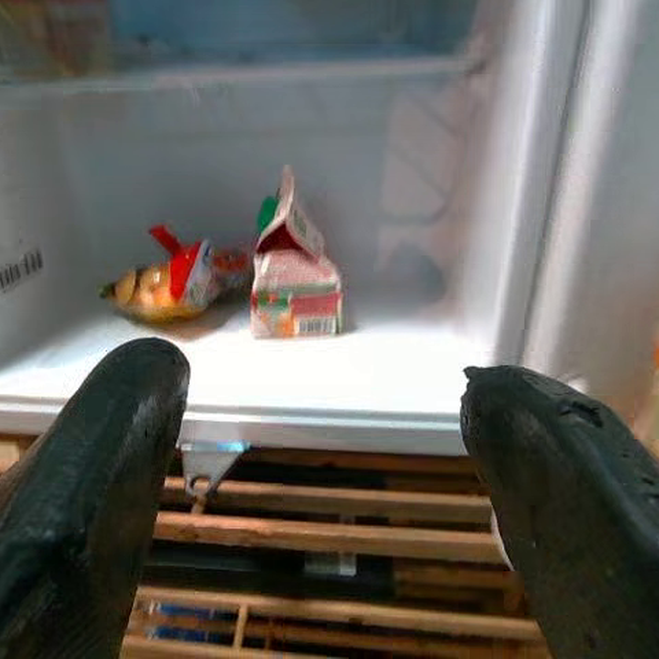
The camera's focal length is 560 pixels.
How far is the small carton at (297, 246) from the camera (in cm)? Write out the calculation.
True span ~ 10.9 cm
Edges: (297, 192), (297, 337)
Span in the image = 337 - 192 = 145 px
Depth = focal length * true span / span in the image = 560 * 10.9 / 145 = 42.1 cm
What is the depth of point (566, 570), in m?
0.07
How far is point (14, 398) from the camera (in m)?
0.39
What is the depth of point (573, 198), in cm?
26.2
